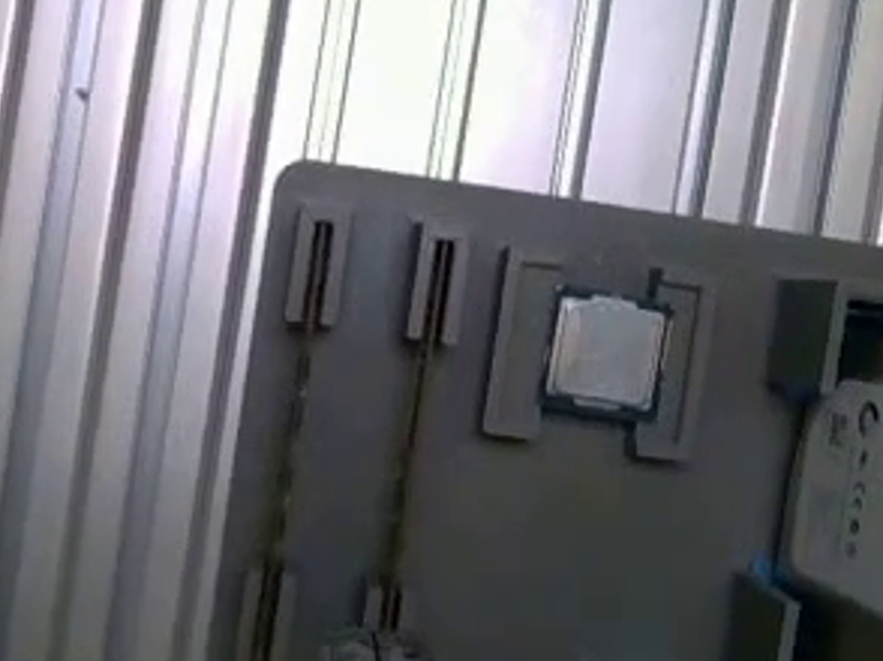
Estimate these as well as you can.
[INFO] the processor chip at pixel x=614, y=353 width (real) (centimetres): 3
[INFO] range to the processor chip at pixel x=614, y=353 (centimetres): 36
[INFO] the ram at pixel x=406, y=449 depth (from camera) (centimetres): 37
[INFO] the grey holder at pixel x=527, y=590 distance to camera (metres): 0.37
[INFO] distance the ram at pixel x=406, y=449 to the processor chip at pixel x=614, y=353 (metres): 0.07
